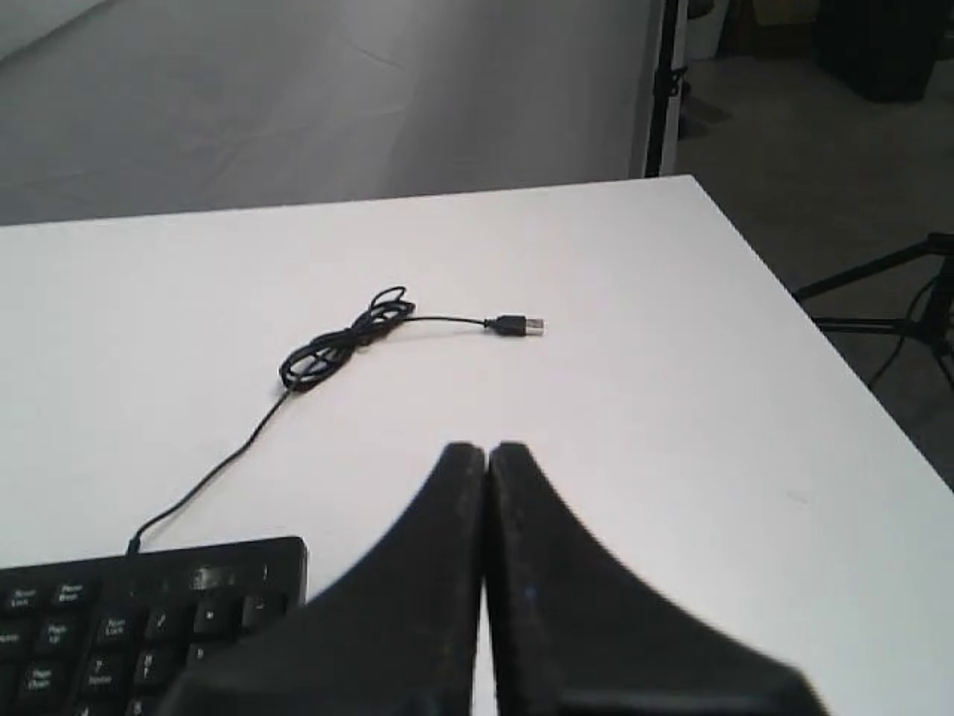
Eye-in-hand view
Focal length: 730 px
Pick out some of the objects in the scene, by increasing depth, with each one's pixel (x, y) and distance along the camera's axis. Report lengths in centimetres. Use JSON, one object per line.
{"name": "black keyboard", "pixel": [106, 636], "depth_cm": 30.3}
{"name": "black USB cable", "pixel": [310, 364], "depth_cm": 47.2}
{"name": "gray partition panel", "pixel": [131, 106], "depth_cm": 109.1}
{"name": "black metal stand", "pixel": [667, 84], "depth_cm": 116.8}

